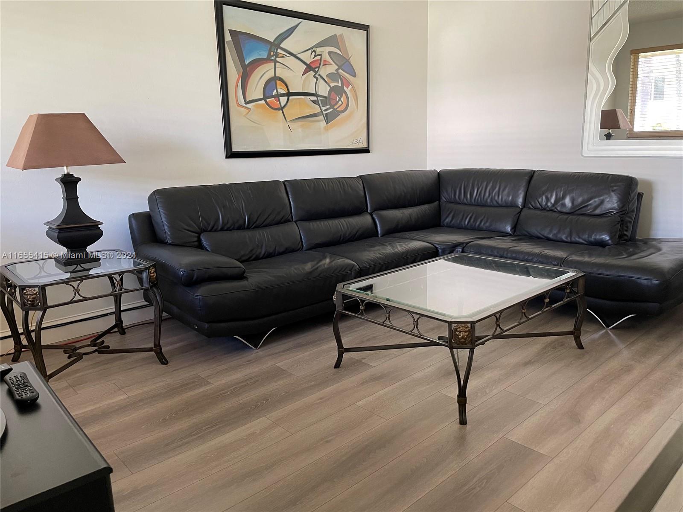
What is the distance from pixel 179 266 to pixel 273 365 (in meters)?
0.71

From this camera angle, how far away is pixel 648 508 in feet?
5.32

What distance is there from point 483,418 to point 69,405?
1808 mm

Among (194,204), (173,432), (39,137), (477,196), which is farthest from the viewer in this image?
(477,196)

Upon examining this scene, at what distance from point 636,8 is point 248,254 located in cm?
317

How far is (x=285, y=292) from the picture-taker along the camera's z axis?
2.89m

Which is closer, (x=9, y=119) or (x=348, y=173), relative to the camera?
(x=9, y=119)

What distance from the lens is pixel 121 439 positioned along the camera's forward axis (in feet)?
6.63

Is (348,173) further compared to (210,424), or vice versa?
(348,173)

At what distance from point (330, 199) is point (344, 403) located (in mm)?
1929

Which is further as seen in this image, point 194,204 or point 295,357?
point 194,204

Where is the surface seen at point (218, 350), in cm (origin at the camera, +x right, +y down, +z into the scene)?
(-69, 53, 288)

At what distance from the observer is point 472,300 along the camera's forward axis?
7.61ft

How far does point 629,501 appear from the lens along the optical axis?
64.0 inches

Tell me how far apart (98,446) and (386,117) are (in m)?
3.57

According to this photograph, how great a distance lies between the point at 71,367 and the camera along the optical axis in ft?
8.93

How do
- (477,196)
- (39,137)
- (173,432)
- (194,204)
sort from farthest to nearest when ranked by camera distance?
1. (477,196)
2. (194,204)
3. (39,137)
4. (173,432)

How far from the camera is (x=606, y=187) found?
11.8 feet

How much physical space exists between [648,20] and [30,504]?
14.1 feet

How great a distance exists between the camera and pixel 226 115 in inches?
141

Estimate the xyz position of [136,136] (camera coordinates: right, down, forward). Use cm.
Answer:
(-129, -75, 323)

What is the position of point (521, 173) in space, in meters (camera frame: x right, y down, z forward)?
(1.44, -0.66, 4.11)

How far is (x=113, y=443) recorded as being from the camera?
200 cm
